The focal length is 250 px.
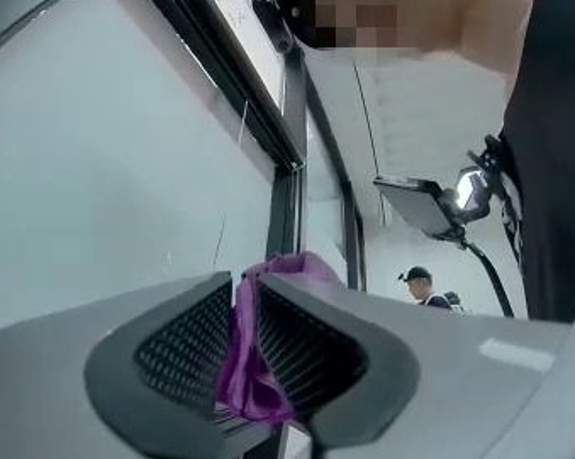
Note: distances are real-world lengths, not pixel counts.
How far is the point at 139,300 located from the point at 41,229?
0.976 ft

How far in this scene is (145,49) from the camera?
36.3 cm

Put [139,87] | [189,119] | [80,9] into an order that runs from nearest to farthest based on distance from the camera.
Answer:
[80,9] → [139,87] → [189,119]

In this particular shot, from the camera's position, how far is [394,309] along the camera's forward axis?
0.087 metres

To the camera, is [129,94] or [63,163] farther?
[129,94]

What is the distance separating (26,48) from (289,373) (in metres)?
0.431

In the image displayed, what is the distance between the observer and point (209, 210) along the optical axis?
0.594m

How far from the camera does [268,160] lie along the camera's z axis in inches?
36.59

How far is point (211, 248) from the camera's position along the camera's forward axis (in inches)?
23.63

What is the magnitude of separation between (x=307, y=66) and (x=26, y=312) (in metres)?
1.787

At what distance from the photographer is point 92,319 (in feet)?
0.216

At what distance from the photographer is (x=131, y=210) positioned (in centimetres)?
38.1

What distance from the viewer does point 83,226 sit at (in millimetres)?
299

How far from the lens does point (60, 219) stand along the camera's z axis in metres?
0.264

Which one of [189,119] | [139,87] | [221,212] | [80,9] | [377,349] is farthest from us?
[221,212]

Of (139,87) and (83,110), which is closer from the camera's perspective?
(83,110)

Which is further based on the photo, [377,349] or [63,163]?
[63,163]

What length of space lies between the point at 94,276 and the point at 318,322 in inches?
14.64

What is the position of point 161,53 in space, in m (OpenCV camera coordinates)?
(-0.261, -0.362, 0.407)

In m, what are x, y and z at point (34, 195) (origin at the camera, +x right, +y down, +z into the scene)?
(-0.307, -0.020, 0.226)

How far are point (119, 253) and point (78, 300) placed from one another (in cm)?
9.6

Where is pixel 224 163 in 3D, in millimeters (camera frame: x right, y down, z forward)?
(-167, -173, 653)

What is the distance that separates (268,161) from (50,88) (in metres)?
0.761
